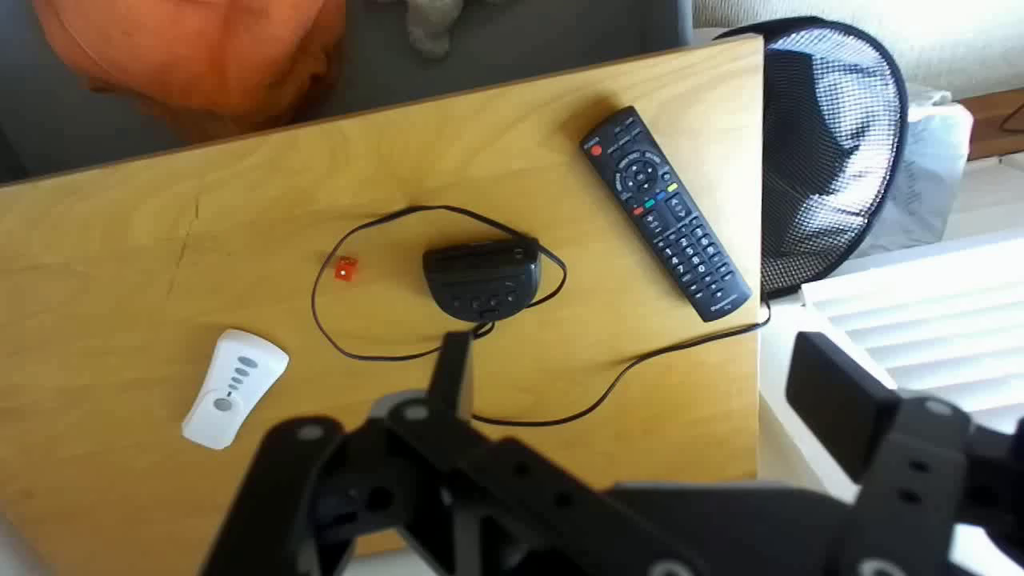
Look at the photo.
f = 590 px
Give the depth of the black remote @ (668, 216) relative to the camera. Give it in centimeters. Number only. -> 50.8
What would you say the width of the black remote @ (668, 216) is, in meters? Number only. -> 0.053
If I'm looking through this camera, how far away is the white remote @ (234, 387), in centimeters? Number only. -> 55.3
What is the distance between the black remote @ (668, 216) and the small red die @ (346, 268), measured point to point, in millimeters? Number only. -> 287
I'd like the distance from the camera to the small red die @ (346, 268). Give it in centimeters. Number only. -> 52.3
